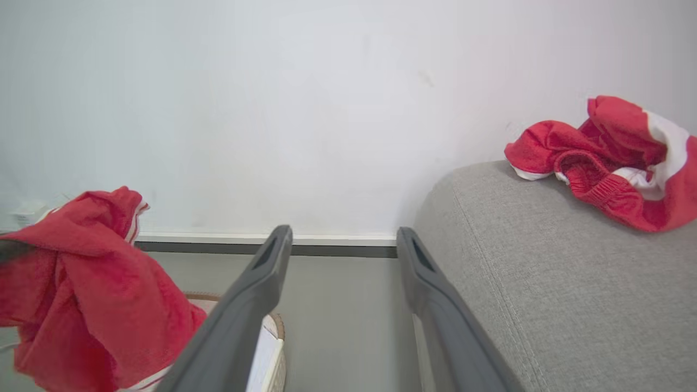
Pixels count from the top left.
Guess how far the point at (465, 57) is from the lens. 17.0 inches
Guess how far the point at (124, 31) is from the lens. 17.5 inches
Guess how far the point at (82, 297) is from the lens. 9.4 inches
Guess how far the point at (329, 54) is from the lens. 17.6 inches
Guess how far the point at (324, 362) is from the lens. 19.9 inches
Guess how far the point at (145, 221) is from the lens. 27.9 inches
